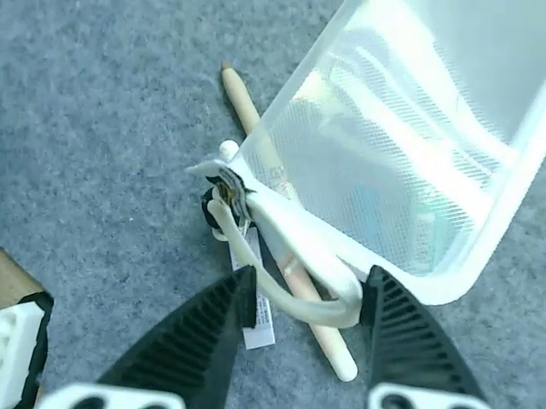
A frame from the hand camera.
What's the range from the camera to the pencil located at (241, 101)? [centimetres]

Approximately 21.6 cm.

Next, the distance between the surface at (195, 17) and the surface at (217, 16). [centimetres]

Approximately 1.3 cm.

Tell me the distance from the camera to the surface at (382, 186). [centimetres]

Approximately 21.4 cm.

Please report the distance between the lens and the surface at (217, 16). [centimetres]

Approximately 23.0 cm.

